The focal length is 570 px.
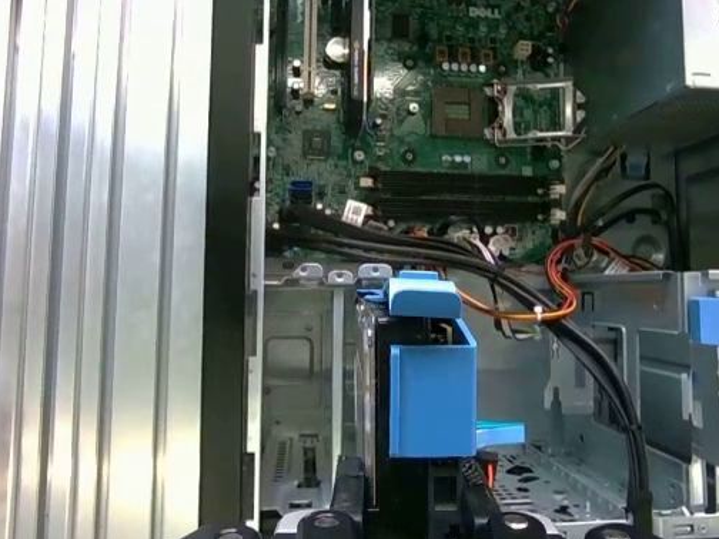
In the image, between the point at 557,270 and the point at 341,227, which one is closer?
the point at 341,227

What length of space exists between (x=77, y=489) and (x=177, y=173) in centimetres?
24.3

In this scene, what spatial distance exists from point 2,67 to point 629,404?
49.2 centimetres

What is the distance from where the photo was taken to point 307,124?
1.399 feet

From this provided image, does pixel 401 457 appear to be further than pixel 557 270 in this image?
No

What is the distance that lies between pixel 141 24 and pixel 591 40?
343mm

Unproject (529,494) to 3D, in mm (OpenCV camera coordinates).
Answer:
(107, 140, 350)

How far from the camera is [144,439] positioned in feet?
1.385

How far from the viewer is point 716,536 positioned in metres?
0.287

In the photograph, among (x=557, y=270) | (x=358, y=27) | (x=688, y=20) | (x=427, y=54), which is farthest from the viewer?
(x=427, y=54)

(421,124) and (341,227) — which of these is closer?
(341,227)

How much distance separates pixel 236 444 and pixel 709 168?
15.74 inches

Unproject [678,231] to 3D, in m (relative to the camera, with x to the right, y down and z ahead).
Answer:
(0.261, -0.031, 0.449)

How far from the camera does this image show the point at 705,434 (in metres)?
0.278

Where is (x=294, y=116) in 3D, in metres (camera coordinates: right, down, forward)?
(-0.049, -0.116, 0.426)

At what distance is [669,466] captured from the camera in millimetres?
308

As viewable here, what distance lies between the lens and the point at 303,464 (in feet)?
1.174

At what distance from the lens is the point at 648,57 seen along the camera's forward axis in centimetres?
34.1

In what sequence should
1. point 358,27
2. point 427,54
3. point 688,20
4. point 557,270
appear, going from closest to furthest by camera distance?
point 688,20 → point 358,27 → point 557,270 → point 427,54

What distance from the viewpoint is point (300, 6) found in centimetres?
42.5

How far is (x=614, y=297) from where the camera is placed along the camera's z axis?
0.371 meters

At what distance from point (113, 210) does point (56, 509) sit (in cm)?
22.1

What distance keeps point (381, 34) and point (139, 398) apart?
332 millimetres
